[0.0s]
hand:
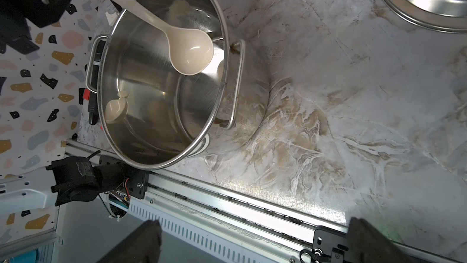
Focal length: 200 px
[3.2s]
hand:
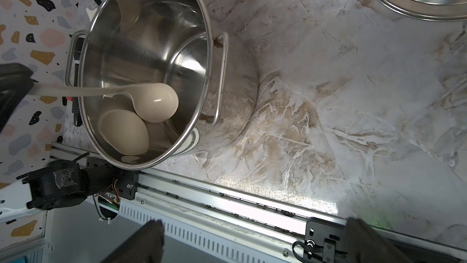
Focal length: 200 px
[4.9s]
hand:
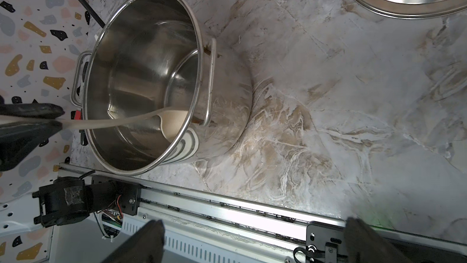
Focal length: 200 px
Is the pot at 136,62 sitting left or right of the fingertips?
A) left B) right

A) left

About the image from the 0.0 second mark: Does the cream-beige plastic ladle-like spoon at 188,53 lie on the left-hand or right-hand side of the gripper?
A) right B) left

B) left

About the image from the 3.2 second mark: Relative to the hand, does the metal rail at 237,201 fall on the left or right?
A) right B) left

B) left

